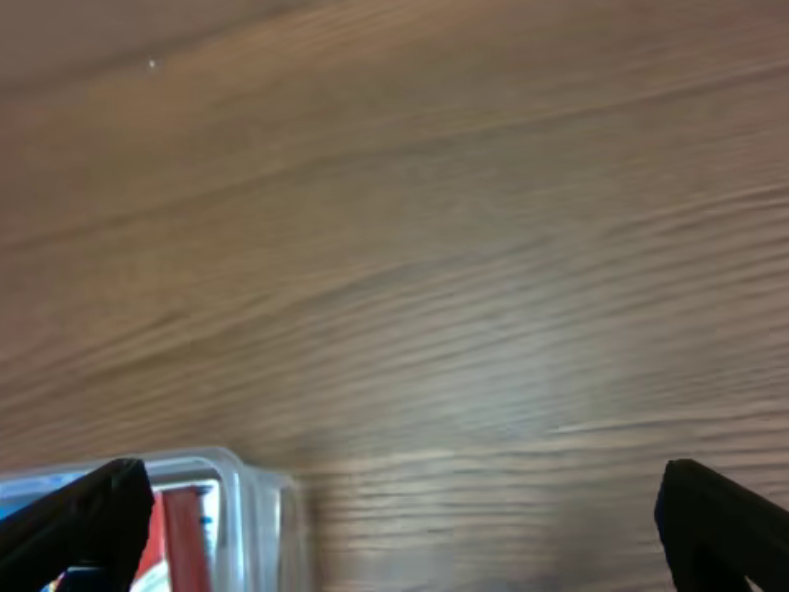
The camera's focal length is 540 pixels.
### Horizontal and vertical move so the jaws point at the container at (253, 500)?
left by 2.6 inches, down by 4.7 inches

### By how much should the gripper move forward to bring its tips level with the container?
4.4 inches

